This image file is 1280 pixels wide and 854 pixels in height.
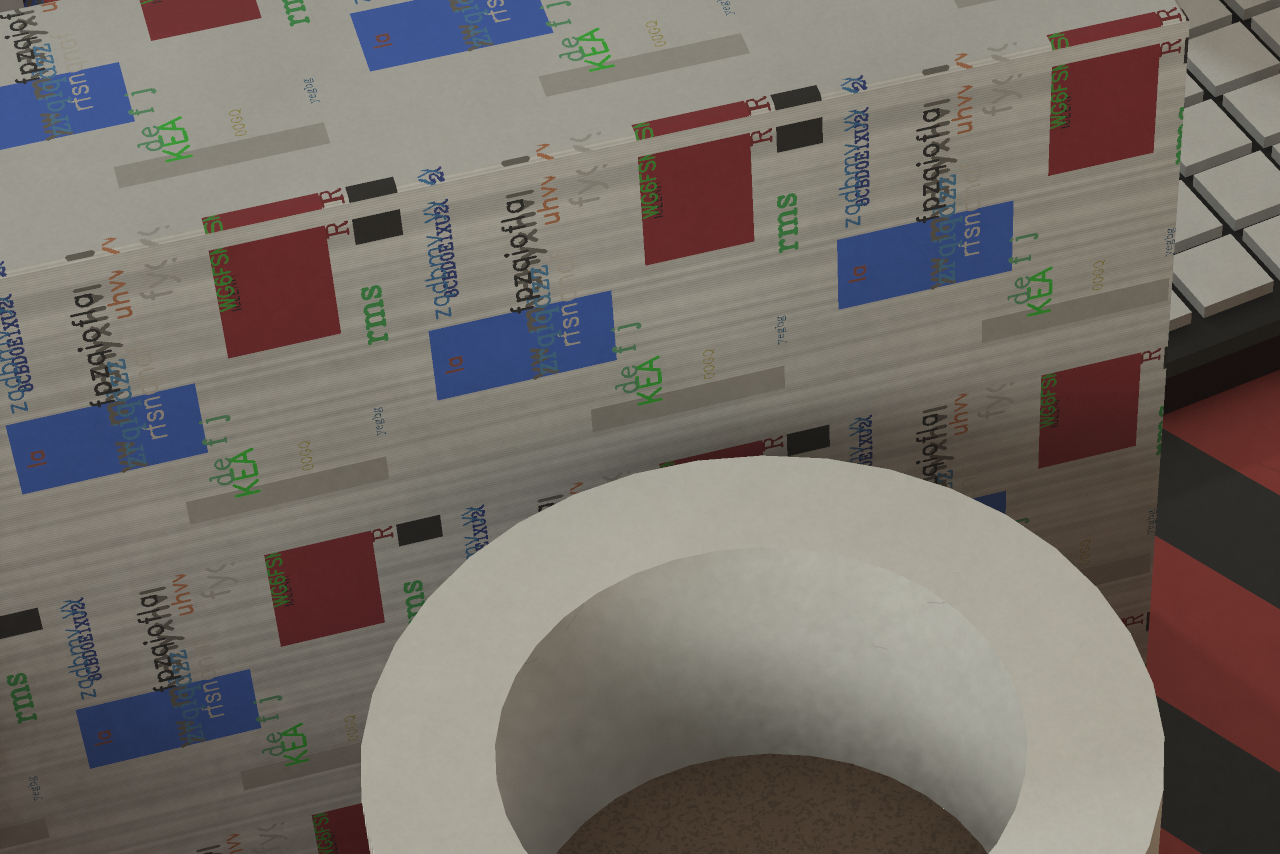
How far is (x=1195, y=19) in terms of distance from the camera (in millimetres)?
789

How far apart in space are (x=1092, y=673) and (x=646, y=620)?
0.070 m

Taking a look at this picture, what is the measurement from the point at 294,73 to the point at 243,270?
0.035 m

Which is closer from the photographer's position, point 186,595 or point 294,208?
point 294,208

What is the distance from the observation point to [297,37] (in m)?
0.557

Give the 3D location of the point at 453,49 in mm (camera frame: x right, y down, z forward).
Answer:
(-28, -57, 553)

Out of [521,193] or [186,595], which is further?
[186,595]

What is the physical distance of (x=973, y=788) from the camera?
56.2 cm

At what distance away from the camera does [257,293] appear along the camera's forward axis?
21.16 inches

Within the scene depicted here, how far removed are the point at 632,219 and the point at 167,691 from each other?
11.3 cm

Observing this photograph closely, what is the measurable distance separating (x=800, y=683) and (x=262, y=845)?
107 mm

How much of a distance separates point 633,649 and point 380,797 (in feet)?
0.184

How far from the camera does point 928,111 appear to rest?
1.799 ft

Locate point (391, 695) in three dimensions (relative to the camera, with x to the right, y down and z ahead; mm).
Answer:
(-36, 39, 533)

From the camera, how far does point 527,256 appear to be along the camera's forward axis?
0.547 meters

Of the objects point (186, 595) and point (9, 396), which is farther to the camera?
point (186, 595)

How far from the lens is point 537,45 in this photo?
553 mm

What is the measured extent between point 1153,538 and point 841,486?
0.092 meters

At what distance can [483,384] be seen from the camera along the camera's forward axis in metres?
0.562

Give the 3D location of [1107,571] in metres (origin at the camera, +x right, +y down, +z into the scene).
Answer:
(0.081, 0.025, 0.632)

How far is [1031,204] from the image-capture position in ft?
1.861
